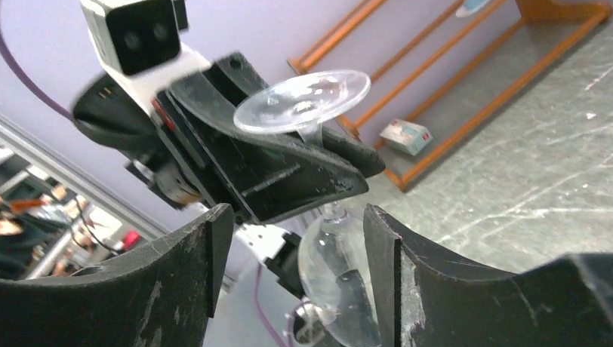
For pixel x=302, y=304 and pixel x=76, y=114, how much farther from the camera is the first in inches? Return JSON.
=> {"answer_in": 14.3}
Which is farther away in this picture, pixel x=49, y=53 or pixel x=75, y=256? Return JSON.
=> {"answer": "pixel x=75, y=256"}
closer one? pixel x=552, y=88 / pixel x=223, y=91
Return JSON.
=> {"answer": "pixel x=223, y=91"}
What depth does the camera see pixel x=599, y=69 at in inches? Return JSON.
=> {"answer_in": 20.5}
